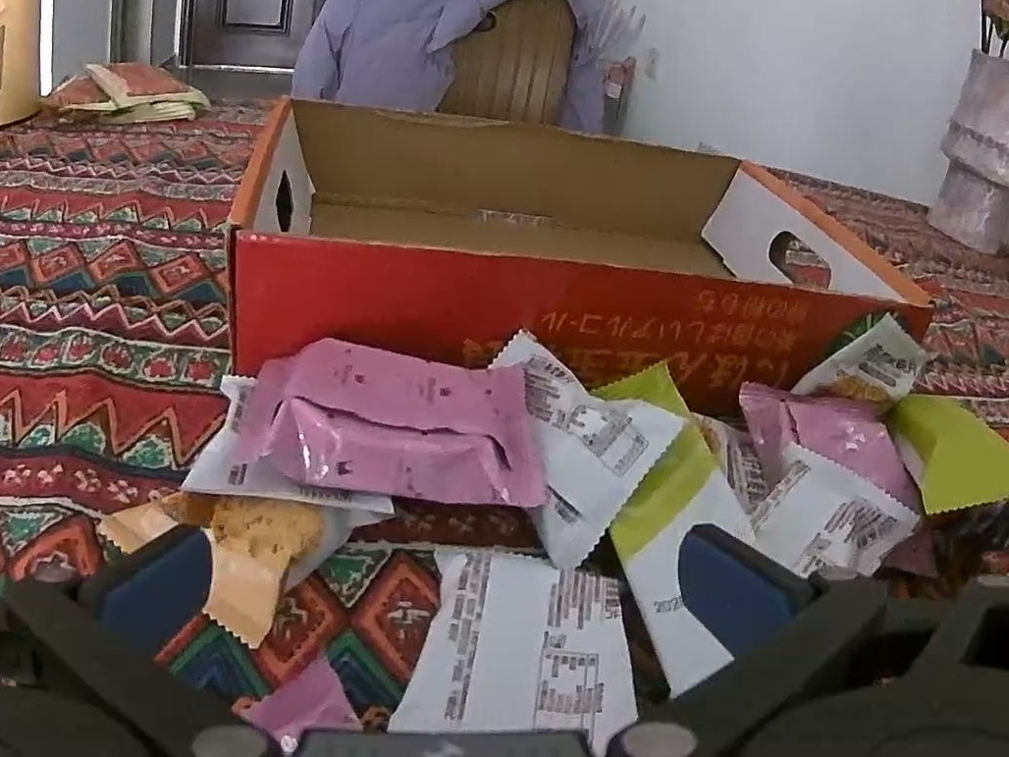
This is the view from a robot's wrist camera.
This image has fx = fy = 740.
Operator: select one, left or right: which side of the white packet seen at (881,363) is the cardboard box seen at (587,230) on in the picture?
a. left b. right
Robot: a. left
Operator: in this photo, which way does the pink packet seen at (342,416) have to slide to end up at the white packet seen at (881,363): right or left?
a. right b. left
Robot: a. right
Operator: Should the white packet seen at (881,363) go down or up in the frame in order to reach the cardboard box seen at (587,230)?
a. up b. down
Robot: a. up
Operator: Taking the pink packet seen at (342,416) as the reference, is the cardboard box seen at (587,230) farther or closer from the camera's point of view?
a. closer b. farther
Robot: b. farther
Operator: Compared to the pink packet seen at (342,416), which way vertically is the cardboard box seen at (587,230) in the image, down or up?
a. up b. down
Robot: a. up
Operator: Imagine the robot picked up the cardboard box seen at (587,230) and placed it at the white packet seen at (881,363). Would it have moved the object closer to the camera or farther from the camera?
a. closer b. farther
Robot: a. closer
